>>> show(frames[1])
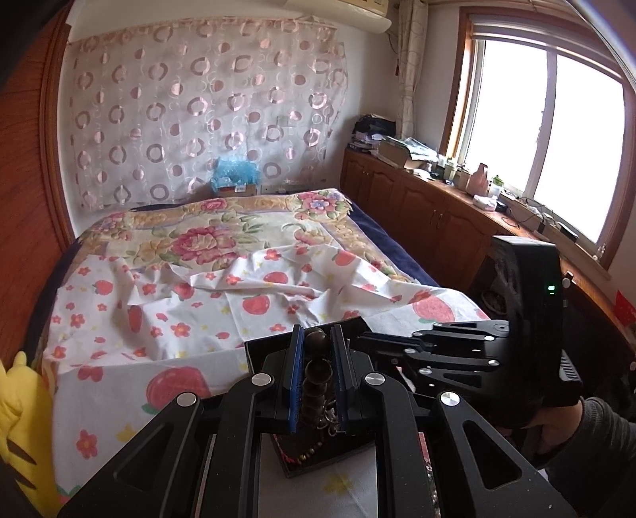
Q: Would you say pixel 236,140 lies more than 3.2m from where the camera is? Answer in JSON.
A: {"answer": false}
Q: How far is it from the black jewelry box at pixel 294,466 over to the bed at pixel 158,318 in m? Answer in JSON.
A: {"answer_m": 0.54}
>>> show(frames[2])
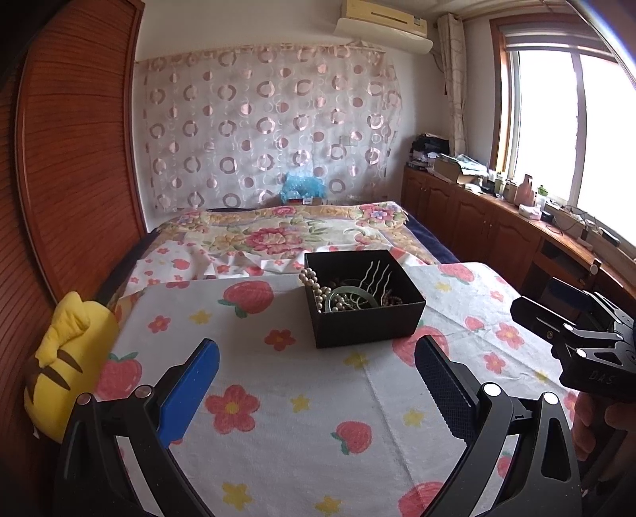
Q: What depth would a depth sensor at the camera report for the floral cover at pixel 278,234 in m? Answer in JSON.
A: {"answer_m": 1.19}
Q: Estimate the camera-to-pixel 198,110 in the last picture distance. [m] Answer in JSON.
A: {"answer_m": 1.50}
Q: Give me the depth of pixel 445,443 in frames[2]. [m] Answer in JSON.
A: {"answer_m": 0.17}
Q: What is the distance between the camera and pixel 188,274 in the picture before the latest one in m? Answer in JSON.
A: {"answer_m": 0.73}
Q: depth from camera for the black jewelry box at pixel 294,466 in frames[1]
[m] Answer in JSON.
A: {"answer_m": 0.16}
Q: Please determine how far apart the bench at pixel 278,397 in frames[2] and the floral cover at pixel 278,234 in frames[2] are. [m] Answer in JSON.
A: {"answer_m": 1.03}
